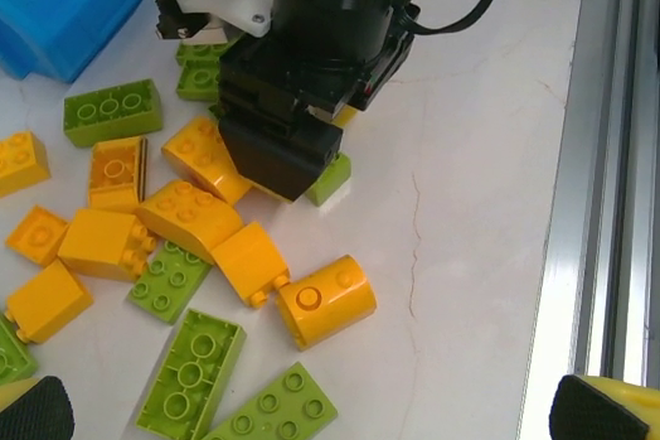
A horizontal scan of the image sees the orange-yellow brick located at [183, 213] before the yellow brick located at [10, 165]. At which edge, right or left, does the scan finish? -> Left.
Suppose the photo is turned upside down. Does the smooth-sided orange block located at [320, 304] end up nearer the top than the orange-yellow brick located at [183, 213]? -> Yes.
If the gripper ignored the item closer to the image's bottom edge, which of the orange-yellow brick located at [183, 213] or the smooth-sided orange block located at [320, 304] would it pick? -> The orange-yellow brick.
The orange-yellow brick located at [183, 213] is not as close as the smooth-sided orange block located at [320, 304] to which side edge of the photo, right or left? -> Right.
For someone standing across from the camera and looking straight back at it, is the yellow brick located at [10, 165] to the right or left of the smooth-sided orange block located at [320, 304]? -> Right.
